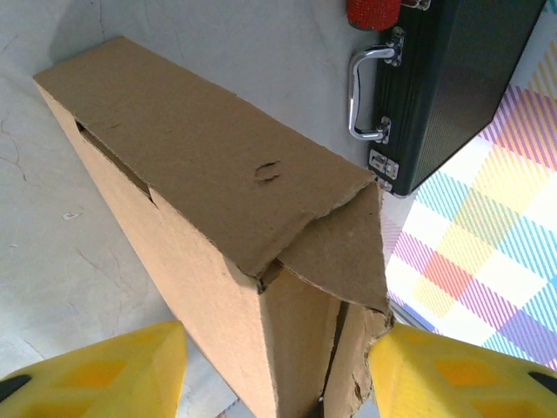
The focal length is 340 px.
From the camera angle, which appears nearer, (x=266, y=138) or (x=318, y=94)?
(x=266, y=138)

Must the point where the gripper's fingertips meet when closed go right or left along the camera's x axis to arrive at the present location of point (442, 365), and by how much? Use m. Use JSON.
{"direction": "right", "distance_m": 0.033}

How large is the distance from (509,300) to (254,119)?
2.268 ft

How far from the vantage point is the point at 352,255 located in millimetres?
95

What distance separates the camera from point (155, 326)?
0.281 feet

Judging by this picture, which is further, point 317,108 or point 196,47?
point 317,108

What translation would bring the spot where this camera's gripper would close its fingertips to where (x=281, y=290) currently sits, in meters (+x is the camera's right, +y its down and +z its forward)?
(0.001, -0.013, 0.003)

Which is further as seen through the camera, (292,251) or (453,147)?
(453,147)

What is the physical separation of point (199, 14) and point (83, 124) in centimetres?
10.8

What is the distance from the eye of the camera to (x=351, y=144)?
399 mm

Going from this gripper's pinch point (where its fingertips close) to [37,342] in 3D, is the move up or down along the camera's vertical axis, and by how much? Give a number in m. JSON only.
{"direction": "down", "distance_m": 0.067}

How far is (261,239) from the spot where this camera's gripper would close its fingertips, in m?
0.027

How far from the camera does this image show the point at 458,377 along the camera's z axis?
7.1 cm

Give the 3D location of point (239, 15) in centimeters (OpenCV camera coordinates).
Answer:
(-2.2, -12.4, 21.7)

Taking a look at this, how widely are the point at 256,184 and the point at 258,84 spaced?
17.4 centimetres

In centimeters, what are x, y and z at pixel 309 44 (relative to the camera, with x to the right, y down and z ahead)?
(2.8, -13.1, 26.9)

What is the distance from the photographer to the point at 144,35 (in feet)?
0.614

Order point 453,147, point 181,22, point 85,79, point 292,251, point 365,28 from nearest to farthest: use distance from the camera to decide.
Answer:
point 292,251
point 85,79
point 181,22
point 365,28
point 453,147

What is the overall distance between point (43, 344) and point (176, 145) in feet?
0.797

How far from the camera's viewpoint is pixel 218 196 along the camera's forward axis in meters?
0.106

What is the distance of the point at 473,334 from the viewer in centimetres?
73.1

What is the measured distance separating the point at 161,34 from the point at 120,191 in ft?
0.321

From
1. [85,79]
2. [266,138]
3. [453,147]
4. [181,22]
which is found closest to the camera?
[266,138]

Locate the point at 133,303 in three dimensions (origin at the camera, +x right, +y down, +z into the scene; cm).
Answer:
(-12.7, 8.5, 31.0)

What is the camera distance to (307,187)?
0.347 feet

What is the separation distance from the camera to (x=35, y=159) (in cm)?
18.7

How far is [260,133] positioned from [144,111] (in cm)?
5.1
